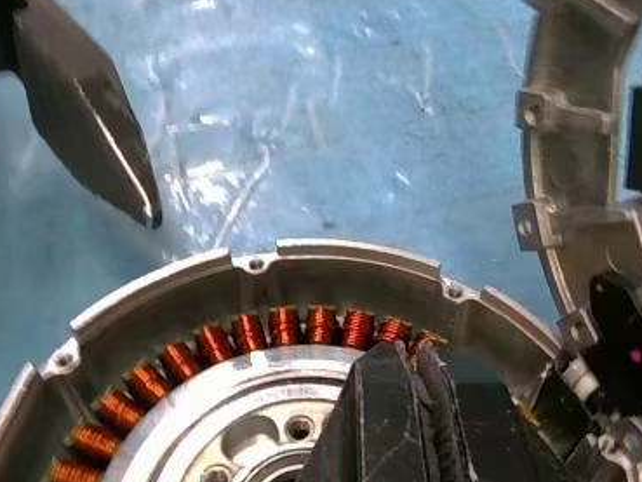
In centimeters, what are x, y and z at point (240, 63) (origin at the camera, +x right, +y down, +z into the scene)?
(-2.4, -5.4, 21.2)

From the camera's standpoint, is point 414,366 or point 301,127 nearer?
point 414,366

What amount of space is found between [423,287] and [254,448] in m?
0.039

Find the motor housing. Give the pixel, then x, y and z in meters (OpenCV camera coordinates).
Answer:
(153,461), at (-0.025, 0.034, 0.102)

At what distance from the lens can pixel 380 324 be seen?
0.124m

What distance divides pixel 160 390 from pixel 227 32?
5.69 inches

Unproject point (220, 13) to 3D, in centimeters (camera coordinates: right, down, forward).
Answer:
(-3.3, -7.5, 23.1)

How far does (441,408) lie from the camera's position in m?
0.079

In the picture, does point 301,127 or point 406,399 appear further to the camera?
point 301,127

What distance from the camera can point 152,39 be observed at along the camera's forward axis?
0.221 m

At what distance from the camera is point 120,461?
0.103 m

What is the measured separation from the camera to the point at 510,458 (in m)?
0.068

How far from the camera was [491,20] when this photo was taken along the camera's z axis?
22.9cm

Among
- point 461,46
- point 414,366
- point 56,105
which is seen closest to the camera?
point 414,366

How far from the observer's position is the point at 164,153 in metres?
0.185

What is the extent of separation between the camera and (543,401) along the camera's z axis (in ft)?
0.354

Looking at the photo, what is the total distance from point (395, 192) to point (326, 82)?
4.9cm

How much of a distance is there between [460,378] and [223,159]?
115 mm
